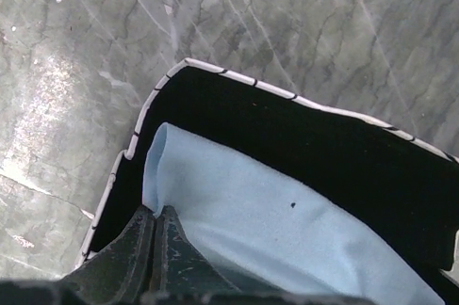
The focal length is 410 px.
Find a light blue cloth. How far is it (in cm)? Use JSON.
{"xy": [270, 232], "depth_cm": 16.3}
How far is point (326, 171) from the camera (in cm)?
16.7
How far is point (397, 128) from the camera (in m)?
0.164
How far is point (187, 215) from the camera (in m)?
0.157
